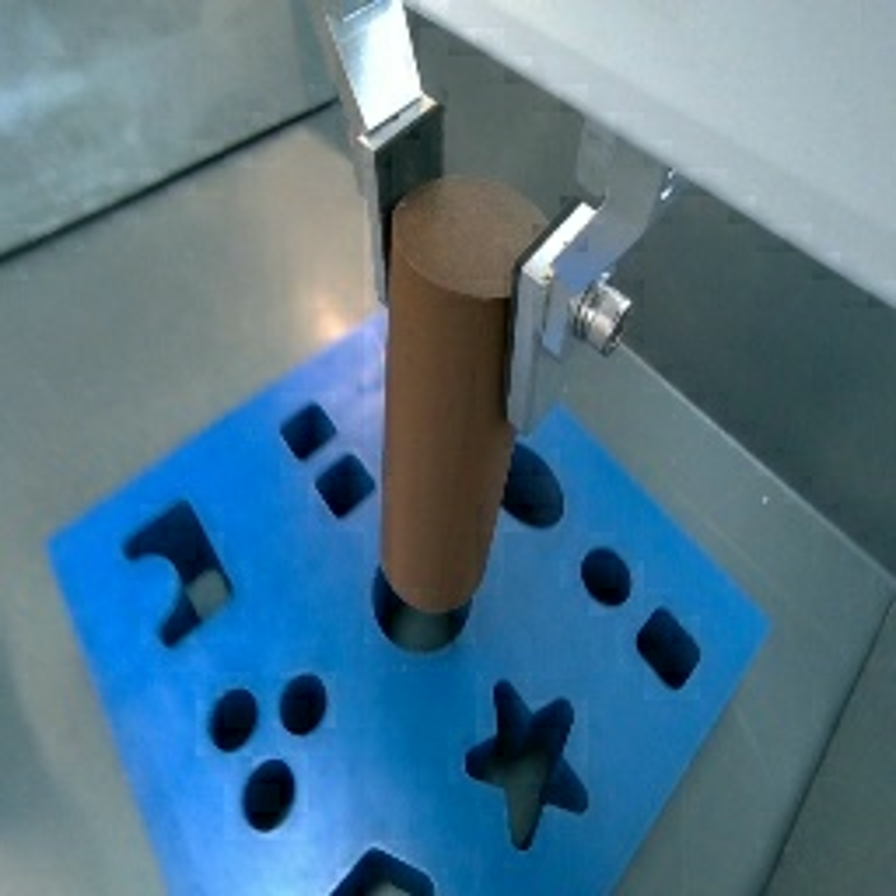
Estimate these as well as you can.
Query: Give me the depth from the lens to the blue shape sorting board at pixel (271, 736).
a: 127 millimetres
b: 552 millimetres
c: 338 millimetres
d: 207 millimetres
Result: d
